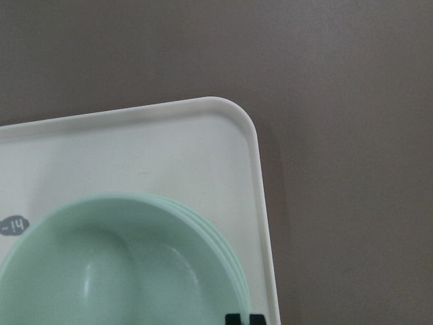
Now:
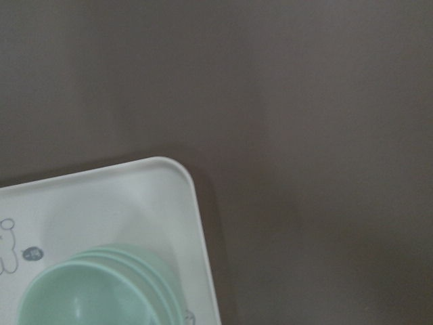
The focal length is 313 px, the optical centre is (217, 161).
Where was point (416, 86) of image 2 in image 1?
out of view
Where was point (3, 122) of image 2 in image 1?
[4, 52]
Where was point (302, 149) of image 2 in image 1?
[392, 102]
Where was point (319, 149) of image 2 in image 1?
[412, 103]
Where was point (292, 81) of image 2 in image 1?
[381, 23]
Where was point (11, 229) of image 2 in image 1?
out of view
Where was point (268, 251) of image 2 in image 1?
[344, 230]
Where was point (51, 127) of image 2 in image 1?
[70, 60]
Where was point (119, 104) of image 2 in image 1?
[164, 37]
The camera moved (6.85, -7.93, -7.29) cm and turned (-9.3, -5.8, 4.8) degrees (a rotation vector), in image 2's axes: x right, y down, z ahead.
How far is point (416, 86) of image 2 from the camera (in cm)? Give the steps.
Match in image 1: out of view, so can't triangulate
Depth by eye ≈ 25.4 cm
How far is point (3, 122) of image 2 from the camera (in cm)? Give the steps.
Match in image 1: (4, 52)
Lens distortion: small
Without the rotation = (4, 52) rotated by (9.3, 5.8, -4.8) degrees = (25, 18)
Shift in y = 18 - 122 = -104 px
Pixels from centre = 18 - 161 = -143 px
Depth = (focal length × move down - pixels from centre × move ahead) / shift = (313 × (-7.93) - (-143) × (-7.29)) / (-104) = (-2482.09 - 1042.47) / (-104) = -3524.56 / (-104) = 33.9 cm
